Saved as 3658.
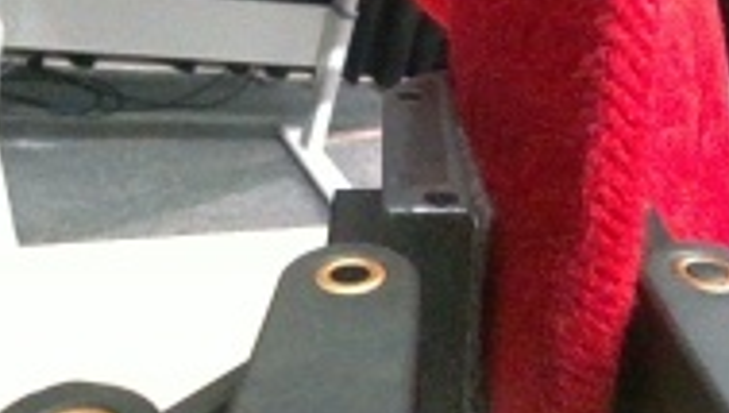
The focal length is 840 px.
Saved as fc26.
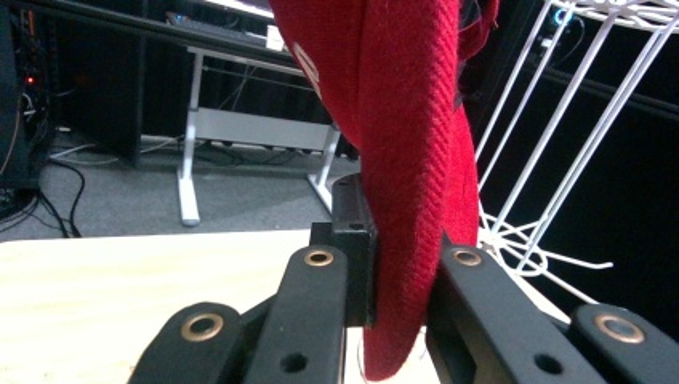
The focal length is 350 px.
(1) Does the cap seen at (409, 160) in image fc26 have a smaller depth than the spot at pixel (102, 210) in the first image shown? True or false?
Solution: true
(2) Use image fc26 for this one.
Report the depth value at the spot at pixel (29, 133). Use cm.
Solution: approximately 134.8 cm
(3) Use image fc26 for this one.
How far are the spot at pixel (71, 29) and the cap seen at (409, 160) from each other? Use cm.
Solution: approximately 192.7 cm
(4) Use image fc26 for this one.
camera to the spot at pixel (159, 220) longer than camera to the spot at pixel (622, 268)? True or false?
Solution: true
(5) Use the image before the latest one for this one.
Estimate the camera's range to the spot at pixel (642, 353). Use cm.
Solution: approximately 7.5 cm
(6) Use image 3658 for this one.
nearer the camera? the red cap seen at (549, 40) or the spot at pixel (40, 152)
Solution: the red cap seen at (549, 40)
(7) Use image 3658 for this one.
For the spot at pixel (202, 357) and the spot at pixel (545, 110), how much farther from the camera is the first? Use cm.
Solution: approximately 40.4 cm
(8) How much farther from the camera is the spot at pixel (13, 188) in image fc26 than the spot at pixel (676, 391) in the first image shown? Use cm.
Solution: 117.7 cm
